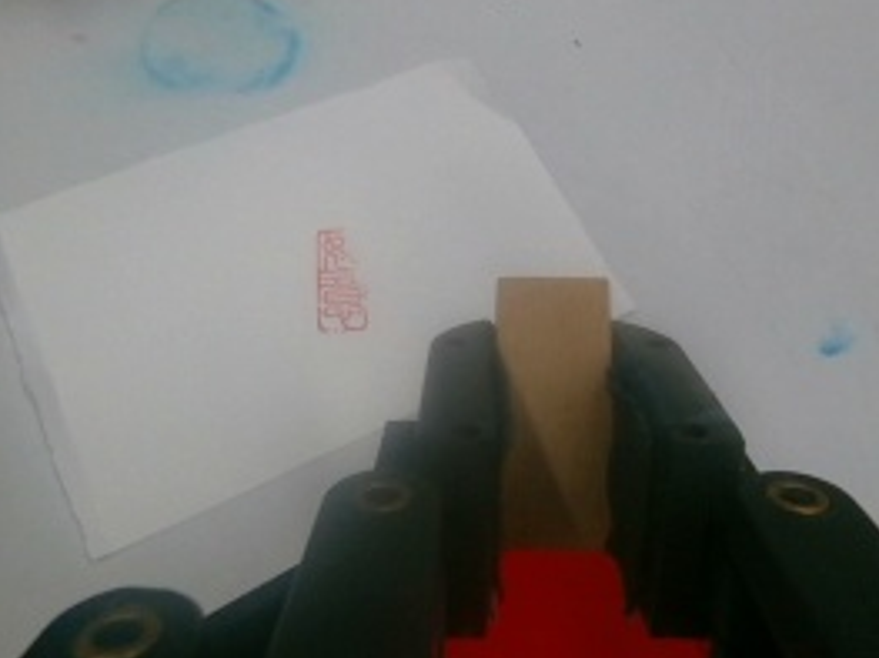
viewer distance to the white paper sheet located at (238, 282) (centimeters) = 19.6
